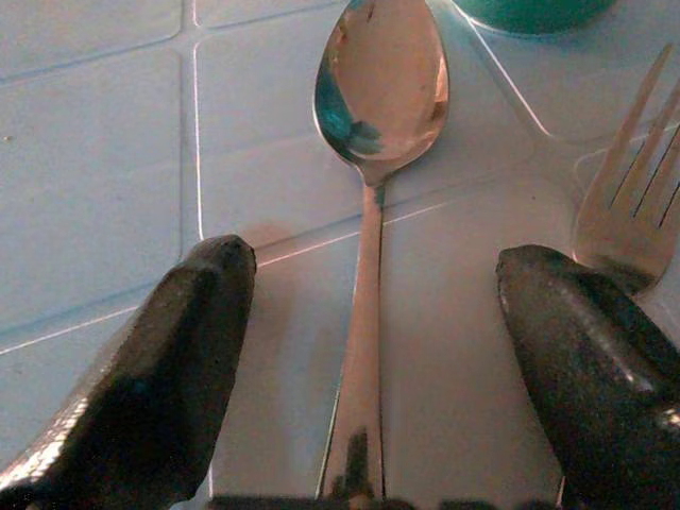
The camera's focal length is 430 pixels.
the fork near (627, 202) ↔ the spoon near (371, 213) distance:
3 inches
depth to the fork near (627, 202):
4 inches
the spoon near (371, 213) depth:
5 inches
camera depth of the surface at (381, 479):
3 inches
